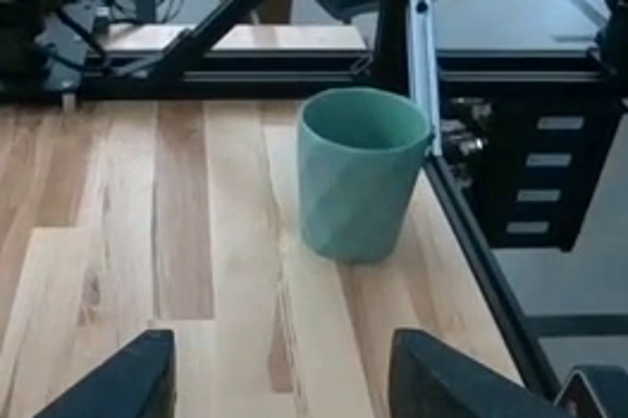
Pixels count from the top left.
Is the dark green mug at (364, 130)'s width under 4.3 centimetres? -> no
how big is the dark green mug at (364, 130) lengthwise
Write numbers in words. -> twelve centimetres
